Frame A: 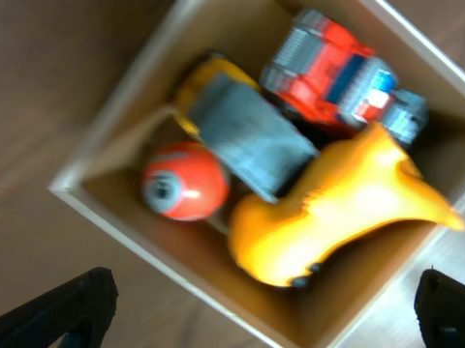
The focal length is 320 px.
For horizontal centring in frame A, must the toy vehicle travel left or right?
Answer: left
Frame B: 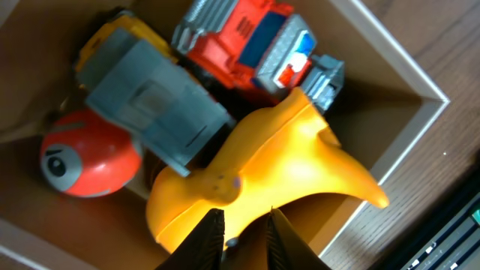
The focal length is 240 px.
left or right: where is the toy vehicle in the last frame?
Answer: left
